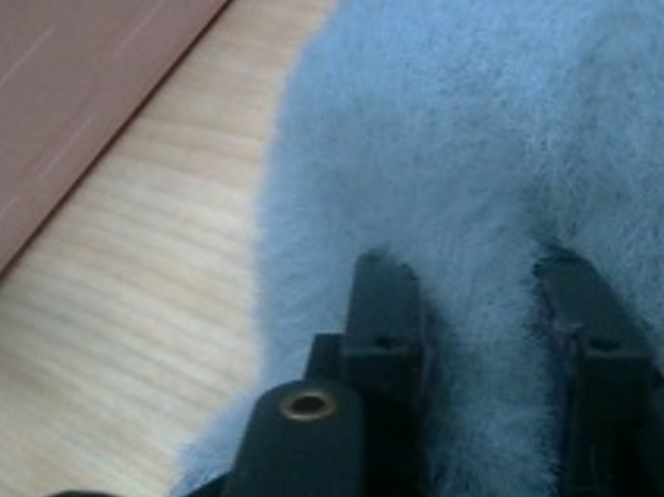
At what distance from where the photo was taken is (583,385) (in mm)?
72

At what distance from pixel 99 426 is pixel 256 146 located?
0.083 metres

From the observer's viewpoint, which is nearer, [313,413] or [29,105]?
[313,413]

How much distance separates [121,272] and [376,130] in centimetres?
9.1

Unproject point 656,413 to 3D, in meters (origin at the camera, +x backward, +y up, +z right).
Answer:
(-0.065, -0.017, 0.032)

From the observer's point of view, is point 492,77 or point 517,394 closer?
point 517,394

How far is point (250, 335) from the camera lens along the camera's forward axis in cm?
16.2

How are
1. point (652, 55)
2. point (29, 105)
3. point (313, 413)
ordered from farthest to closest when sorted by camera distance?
point (29, 105) → point (652, 55) → point (313, 413)

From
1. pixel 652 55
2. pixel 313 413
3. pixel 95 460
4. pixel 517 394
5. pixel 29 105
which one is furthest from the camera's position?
pixel 29 105

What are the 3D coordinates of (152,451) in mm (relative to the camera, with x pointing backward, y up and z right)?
(-154, -45, -39)

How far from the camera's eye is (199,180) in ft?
0.635

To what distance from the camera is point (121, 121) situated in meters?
0.208

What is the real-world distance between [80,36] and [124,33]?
0.015 metres

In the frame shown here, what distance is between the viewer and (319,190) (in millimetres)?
131

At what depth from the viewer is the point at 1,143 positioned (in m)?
0.180

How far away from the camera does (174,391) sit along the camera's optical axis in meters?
0.161

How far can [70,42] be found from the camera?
0.185 meters

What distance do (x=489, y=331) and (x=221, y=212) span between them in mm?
105

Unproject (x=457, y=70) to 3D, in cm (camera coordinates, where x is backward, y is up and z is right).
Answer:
(-12.4, 3.2, 2.3)

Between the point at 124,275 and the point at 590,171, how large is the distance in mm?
123

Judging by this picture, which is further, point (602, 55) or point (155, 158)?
point (155, 158)

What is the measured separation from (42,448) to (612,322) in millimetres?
136

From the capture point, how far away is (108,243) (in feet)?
0.624
